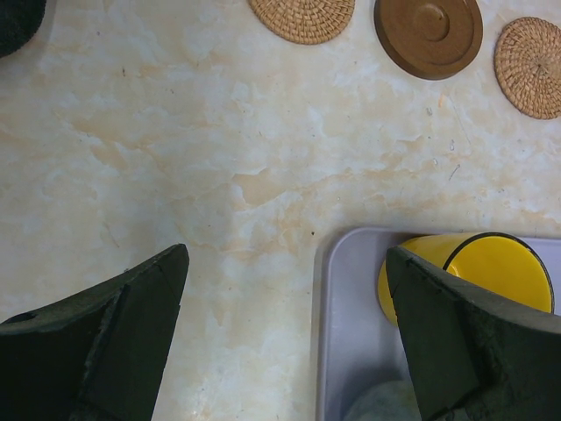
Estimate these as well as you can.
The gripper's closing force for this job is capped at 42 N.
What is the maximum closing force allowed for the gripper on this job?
42 N
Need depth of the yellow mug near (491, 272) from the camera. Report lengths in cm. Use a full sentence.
The distance between the lens and the yellow mug near (491, 272) is 25.8 centimeters.
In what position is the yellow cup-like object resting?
Lying on its side
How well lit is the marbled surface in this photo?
It is evenly and fairly brightly lit, with only soft shadows.
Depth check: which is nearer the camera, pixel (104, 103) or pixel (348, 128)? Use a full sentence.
In this photo, of pixel (104, 103) and pixel (348, 128), the one closer to the camera is pixel (104, 103).
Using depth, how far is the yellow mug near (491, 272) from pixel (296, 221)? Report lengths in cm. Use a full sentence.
The vector from the yellow mug near (491, 272) to pixel (296, 221) has a length of 15.4 centimeters.
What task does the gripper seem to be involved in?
It seems to be moving cups or similar items into or out of a tray.
